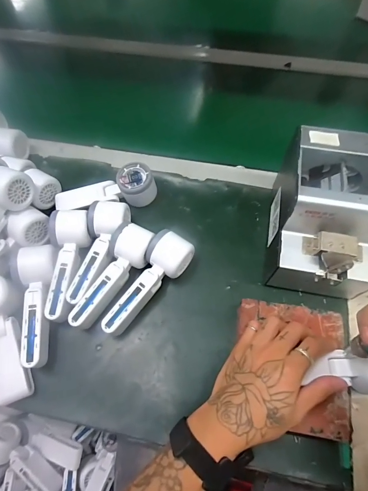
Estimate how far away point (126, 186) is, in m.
0.462
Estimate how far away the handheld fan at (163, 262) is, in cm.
42.0
